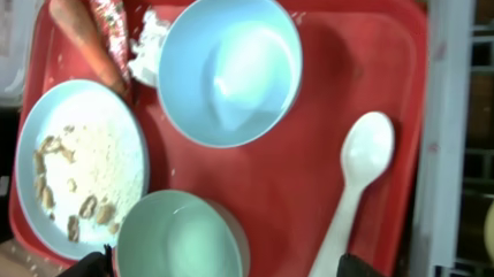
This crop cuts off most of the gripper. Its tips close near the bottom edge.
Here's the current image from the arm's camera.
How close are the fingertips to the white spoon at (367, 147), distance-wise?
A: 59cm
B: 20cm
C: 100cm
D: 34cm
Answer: B: 20cm
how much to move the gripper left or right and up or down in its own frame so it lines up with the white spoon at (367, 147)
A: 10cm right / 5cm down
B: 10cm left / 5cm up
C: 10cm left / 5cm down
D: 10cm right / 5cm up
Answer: A: 10cm right / 5cm down
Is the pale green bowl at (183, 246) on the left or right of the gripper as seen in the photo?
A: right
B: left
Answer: B: left
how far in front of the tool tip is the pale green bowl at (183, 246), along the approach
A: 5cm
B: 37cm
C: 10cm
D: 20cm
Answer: D: 20cm
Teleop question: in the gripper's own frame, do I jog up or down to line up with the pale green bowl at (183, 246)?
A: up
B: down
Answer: B: down
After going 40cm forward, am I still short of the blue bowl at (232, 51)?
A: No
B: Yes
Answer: A: No
